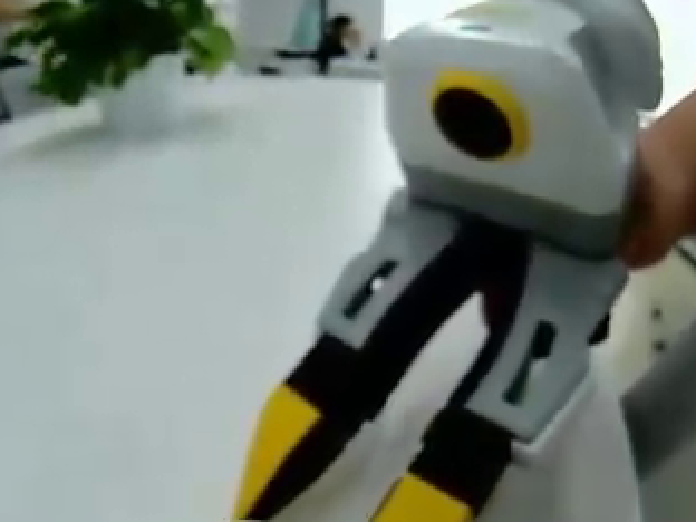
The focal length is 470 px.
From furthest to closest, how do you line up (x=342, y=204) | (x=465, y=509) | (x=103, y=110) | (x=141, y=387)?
(x=103, y=110) > (x=342, y=204) > (x=141, y=387) > (x=465, y=509)

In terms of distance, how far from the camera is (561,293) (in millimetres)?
133

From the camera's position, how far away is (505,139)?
0.394ft

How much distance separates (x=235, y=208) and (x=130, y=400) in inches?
9.27

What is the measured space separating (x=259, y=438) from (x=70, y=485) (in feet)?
0.259

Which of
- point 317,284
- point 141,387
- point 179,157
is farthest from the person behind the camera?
point 179,157

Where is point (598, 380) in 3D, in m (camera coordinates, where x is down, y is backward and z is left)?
(0.058, -0.237, -0.146)

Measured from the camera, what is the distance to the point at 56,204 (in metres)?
0.403

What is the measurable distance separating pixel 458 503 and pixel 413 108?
105 millimetres

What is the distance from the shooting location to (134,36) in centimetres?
58.0

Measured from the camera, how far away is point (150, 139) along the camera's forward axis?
64.3 centimetres

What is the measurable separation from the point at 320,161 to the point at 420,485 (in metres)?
0.467

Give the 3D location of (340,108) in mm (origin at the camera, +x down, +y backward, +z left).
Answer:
(-314, -944, 5)

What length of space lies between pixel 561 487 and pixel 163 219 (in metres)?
0.336

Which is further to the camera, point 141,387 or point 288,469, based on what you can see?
point 141,387

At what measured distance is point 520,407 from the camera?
0.387 feet

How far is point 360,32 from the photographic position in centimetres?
428.8

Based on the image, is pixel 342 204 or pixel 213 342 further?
pixel 342 204

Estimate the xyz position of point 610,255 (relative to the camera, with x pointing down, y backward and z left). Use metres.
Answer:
(-0.005, -0.131, -0.082)

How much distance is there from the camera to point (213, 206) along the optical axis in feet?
1.303

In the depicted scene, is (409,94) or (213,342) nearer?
(409,94)

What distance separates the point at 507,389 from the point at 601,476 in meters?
0.106

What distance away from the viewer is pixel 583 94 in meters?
0.103
